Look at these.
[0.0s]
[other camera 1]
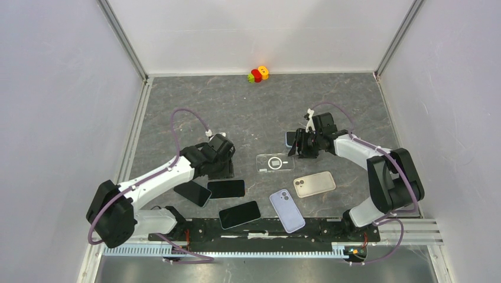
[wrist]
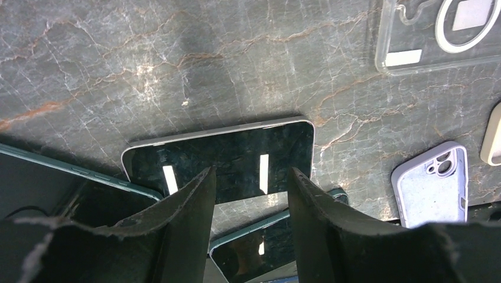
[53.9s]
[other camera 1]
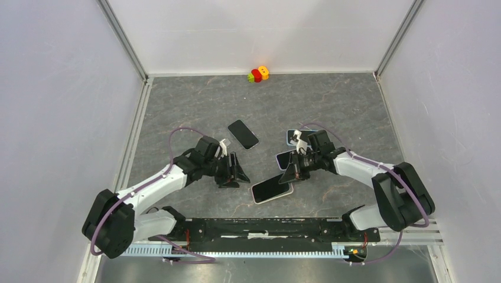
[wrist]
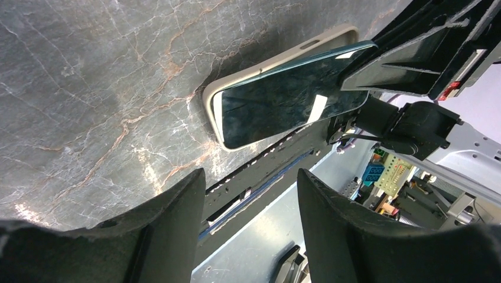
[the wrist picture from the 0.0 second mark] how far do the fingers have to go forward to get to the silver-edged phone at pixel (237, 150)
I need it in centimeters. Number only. 4.1
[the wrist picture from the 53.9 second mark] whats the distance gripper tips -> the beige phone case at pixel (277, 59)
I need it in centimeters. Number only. 9.7
